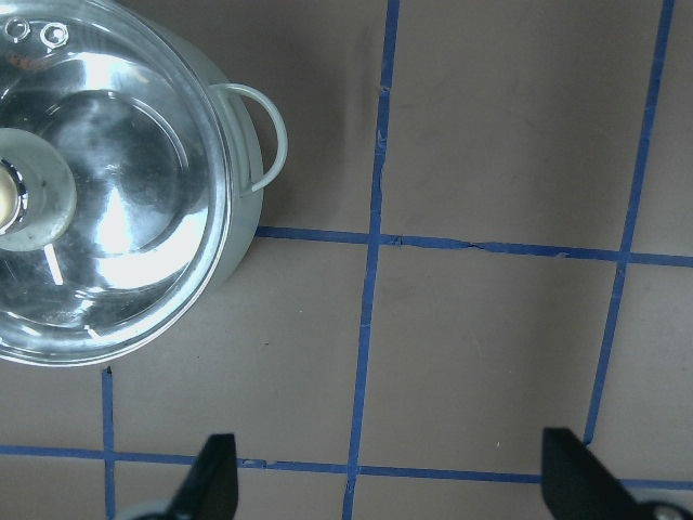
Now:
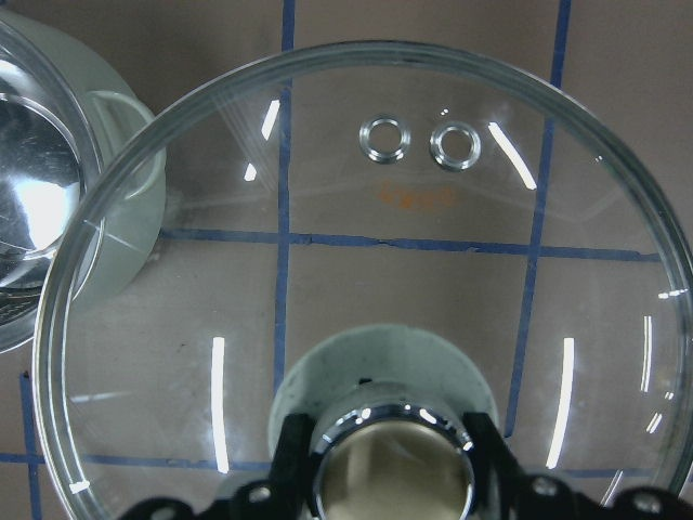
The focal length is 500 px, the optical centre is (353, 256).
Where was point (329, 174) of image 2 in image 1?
[423, 177]
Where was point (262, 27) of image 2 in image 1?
[364, 28]
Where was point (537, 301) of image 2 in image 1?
[624, 309]
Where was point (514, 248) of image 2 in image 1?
[604, 255]
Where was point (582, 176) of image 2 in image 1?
[676, 183]
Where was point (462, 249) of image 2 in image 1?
[552, 255]
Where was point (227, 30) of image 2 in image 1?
[329, 30]
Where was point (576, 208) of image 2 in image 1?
[668, 216]
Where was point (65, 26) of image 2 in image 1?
[167, 23]
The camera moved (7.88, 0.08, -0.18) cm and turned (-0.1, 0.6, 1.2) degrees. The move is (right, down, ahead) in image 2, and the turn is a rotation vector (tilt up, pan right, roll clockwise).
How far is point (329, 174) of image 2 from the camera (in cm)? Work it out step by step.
Same point in image 1: (423, 177)
Lens distortion: small
Without the rotation = (423, 177) rotated by (0.1, -0.6, -1.2) degrees = (416, 175)
Shift in x = 416 - 329 = 87 px
Pixels from centre = 416 - 353 = 63 px
Depth = (focal length * move right - pixels from centre * move ahead) / shift = (500 * 7.88 - 63 * (-0.18)) / 87 = (3940 - (-11.34)) / 87 = 3951.34 / 87 = 45.4 cm
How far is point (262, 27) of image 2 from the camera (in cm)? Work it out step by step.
Same point in image 1: (364, 28)
Lens distortion: small
Without the rotation = (364, 28) rotated by (0.1, -0.6, -1.2) degrees = (354, 27)
Shift in x = 354 - 262 = 92 px
Pixels from centre = 354 - 353 = 1 px
Depth = (focal length * move right - pixels from centre * move ahead) / shift = (500 * 7.88 - 1 * (-0.18)) / 92 = (3940 - (-0.18)) / 92 = 3940.18 / 92 = 42.8 cm
